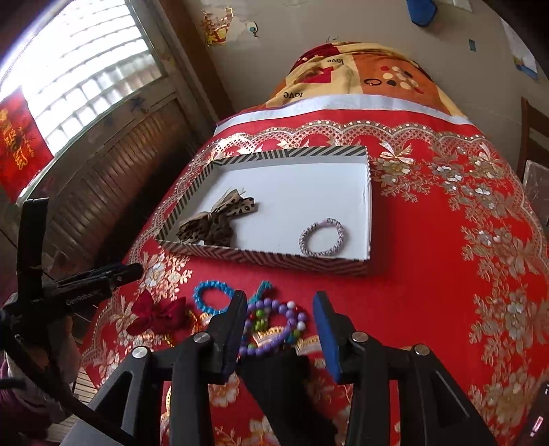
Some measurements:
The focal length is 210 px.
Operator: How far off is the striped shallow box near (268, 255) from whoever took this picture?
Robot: About 23.7 cm.
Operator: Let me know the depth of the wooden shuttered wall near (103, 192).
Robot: About 41.9 cm.
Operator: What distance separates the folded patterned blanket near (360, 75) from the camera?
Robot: About 41.8 cm.
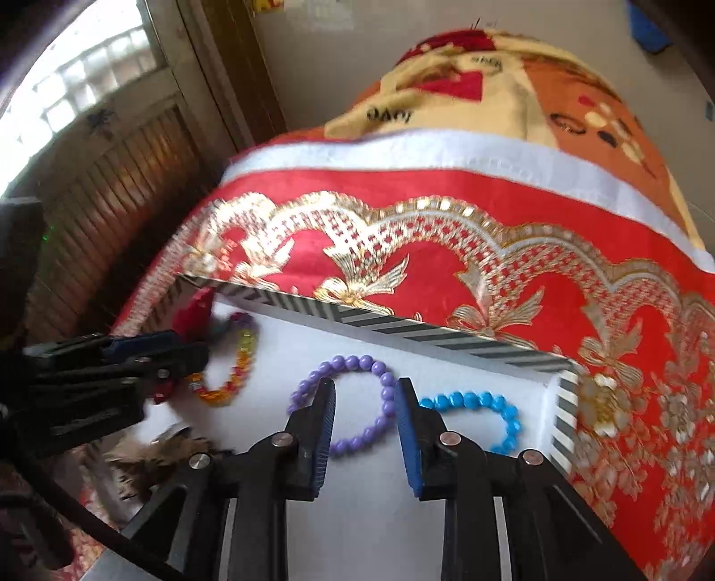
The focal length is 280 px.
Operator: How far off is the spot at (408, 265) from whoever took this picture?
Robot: About 20.4 cm.
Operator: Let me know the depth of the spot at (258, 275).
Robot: About 24.9 cm.
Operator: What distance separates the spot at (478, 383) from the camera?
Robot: About 15.6 cm.
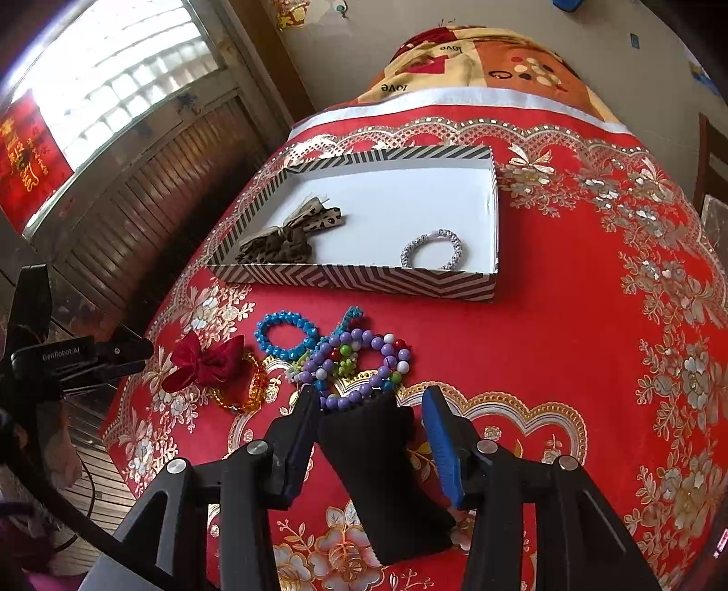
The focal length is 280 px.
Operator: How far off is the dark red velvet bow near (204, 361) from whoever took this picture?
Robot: About 24.6 cm.
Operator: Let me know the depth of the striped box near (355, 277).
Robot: About 23.8 cm.
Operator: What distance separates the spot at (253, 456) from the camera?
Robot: About 7.1 cm.
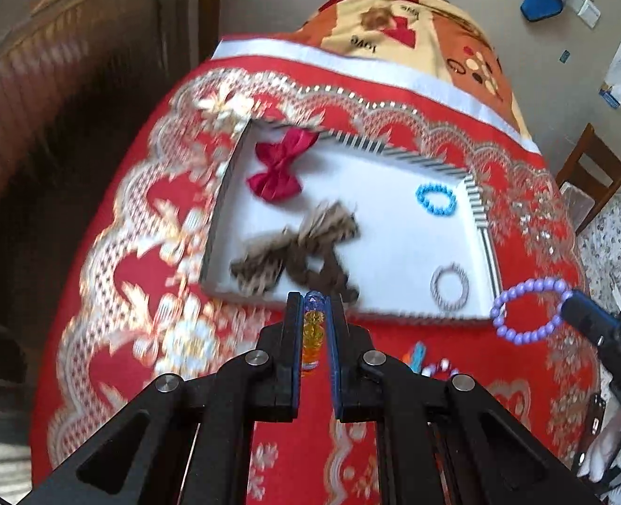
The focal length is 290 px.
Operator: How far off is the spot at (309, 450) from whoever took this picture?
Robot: About 21.5 cm.
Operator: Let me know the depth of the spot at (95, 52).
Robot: About 27.2 cm.
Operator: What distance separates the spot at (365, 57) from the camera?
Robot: About 41.6 cm.
